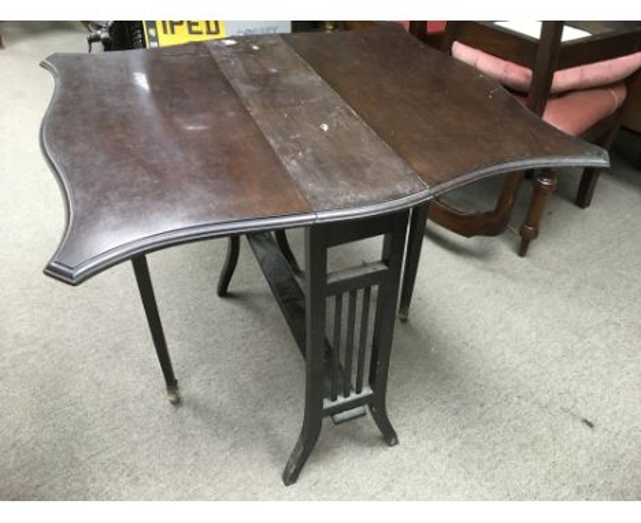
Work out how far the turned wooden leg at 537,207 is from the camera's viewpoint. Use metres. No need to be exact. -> 2.1
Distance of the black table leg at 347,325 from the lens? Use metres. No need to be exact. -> 1.6
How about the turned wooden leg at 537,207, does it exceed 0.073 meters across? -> no
